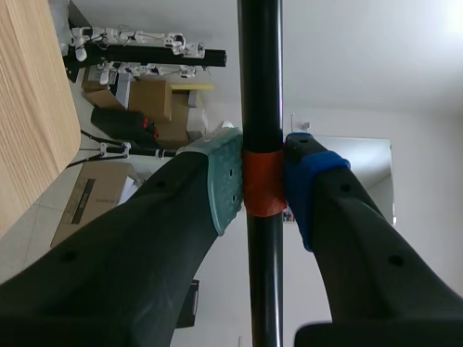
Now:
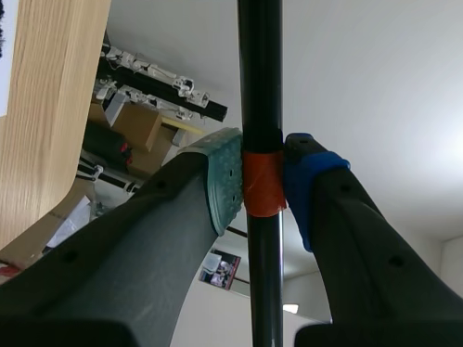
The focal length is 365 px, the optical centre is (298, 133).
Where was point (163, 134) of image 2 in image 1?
[178, 101]
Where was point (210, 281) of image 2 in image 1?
hidden
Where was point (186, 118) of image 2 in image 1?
[190, 75]
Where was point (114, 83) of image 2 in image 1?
[111, 64]
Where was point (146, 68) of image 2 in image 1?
[133, 37]
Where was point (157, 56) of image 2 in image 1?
[139, 21]
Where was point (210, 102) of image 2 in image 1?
[206, 51]
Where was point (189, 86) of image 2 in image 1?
[181, 41]
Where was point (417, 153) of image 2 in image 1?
[427, 33]
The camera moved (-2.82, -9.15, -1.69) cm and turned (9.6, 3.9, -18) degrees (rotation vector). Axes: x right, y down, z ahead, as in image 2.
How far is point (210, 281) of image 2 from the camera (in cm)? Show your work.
Match in image 1: hidden, so can't triangulate
Depth ≈ 251.9 cm
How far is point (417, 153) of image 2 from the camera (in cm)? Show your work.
Match in image 1: (427, 33)
Lens distortion: small
Corrected for the turn = (427, 33) rotated by (-9.6, -3.9, 18) degrees = (412, 135)
Disparity in y = 135 − 153 = -18 px
Pixels from centre = 135 − 133 = 2 px
Depth = (focal length × move down − pixels from centre × move ahead) / disparity = (365 × (-9.15) − 2 × (-1.69)) / (-18) = (-3339.75 − (-3.38)) / (-18) = -3336.37 / (-18) = 185.4 cm
